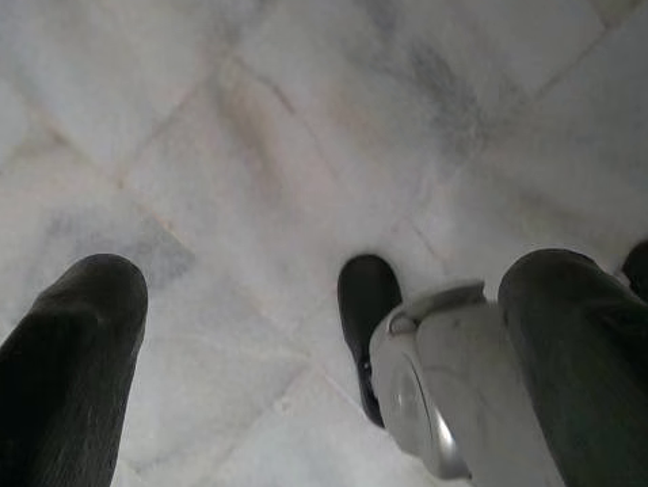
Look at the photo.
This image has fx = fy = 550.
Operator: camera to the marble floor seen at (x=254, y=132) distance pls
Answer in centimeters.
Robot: About 60.5 centimeters.
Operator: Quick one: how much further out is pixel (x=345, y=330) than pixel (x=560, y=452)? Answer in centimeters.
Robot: About 52.1 centimeters.
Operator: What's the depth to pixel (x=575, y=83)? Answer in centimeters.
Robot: About 60.2 centimeters.
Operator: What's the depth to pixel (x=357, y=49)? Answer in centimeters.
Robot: About 60.1 centimeters.
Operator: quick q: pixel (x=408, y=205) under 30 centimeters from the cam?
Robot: Nope.
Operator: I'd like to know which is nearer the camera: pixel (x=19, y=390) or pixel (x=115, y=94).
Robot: Pixel (x=19, y=390).
